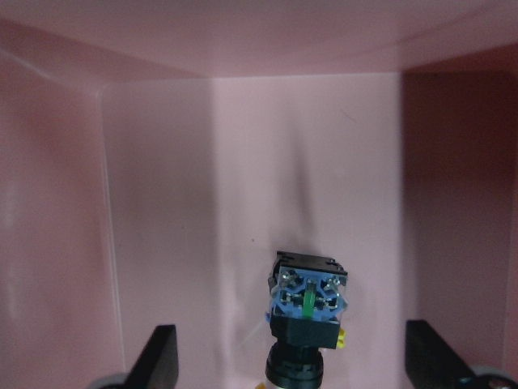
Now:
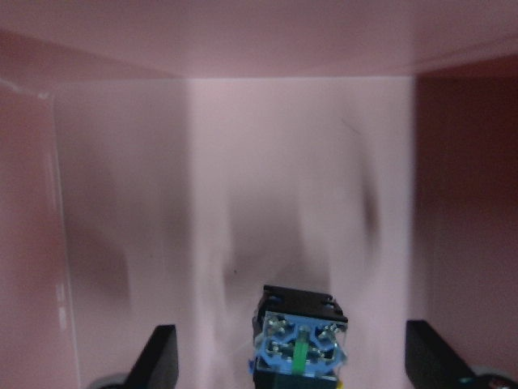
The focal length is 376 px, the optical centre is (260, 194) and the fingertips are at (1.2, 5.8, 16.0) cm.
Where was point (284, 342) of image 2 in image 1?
[295, 293]
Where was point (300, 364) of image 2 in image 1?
[309, 310]
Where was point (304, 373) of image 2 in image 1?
[312, 318]
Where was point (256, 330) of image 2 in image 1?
[272, 284]
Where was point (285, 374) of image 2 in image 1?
[296, 319]
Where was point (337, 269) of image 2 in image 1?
[338, 239]
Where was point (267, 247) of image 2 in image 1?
[279, 219]
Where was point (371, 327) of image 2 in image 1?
[368, 286]
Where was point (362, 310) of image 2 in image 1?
[360, 273]
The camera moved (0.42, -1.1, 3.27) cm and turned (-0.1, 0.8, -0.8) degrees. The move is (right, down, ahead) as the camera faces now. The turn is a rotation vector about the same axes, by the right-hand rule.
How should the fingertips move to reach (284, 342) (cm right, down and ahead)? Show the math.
Match in image 1: (295, 293)
Lens distortion: small
Corrected for the turn = (295, 293) rotated by (0.1, -0.8, 0.8) degrees = (288, 293)
Disparity in y = 293 − 342 = -49 px
Pixels from centre = 293 − 194 = 99 px
Depth = (focal length × move down − pixels from centre × move ahead) / disparity = (376 × (-1.1) − 99 × 3.27) / (-49) = (-413.6 − 323.73) / (-49) = -737.33 / (-49) = 15.0 cm
Right of the camera = (x − centre x) × depth / focal length = (284 − 260) × 15.0 / 376 = 1.0 cm
Down from the camera = (y − centre y) × depth / focal length = (342 − 194) × 15.0 / 376 = 5.9 cm
Offset = (right, down, depth) − fingertips = (1.0, 5.9, 15.0) − (1.2, 5.8, 16.0) = (-0.2, 0.1, -1.0) cm
Is that point where the fingertips would close? yes
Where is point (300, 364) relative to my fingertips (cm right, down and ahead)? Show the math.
Match in image 1: (309, 310)
Lens distortion: small
Corrected for the turn = (309, 310) rotated by (0.1, -0.8, 0.8) degrees = (302, 310)
Disparity in y = 310 − 364 = -54 px
Pixels from centre = 310 − 194 = 116 px
Depth = (focal length × move down − pixels from centre × move ahead) / disparity = (376 × (-1.1) − 116 × 3.27) / (-54) = (-413.6 − 379.32) / (-54) = -792.92 / (-54) = 14.7 cm
Right of the camera = (x − centre x) × depth / focal length = (300 − 260) × 14.7 / 376 = 1.6 cm
Down from the camera = (y − centre y) × depth / focal length = (364 − 194) × 14.7 / 376 = 6.6 cm
Offset = (right, down, depth) − fingertips = (1.6, 6.6, 14.7) − (1.2, 5.8, 16.0) = (0.4, 0.8, -1.3) cm
Is that point where the fingertips would close? yes
